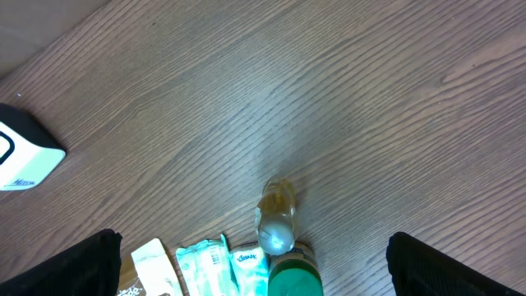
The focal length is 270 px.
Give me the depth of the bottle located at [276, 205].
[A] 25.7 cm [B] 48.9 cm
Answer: [A]
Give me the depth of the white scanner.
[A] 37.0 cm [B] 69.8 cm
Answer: [A]
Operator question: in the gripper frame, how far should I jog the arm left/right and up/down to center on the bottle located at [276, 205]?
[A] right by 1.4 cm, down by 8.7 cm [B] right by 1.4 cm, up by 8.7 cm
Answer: [A]
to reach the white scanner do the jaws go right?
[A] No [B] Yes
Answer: [A]
